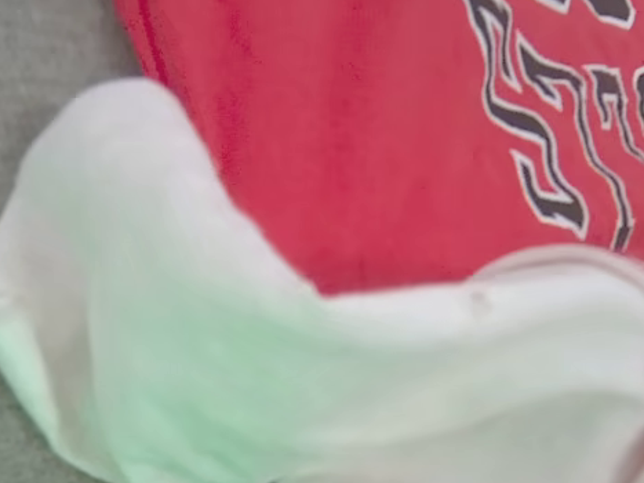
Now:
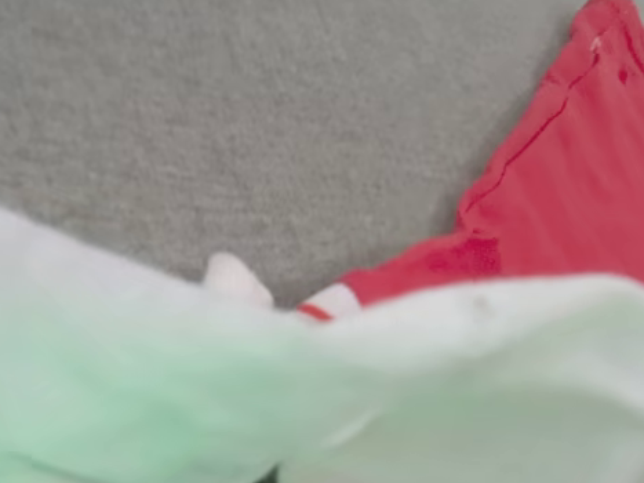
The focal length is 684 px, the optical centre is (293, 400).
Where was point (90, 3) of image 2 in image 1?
out of view
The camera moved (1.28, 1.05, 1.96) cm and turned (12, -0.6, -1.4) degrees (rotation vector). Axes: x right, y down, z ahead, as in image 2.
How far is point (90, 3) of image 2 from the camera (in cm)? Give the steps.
Match in image 1: out of view, so can't triangulate
Estimated depth ~ 14.0 cm
